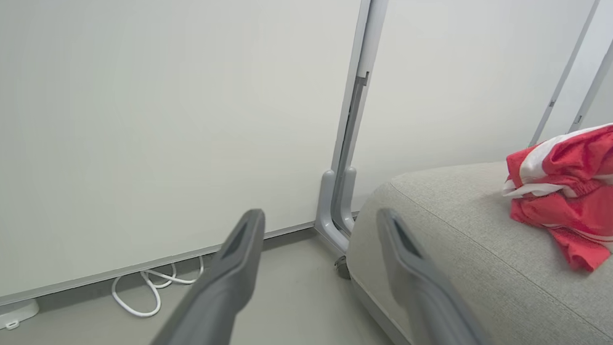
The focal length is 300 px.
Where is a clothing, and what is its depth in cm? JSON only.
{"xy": [588, 193], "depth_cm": 39.1}
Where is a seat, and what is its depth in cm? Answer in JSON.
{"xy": [520, 304], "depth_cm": 36.6}
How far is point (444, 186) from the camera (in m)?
0.552
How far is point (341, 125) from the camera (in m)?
0.774
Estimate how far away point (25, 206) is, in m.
0.471
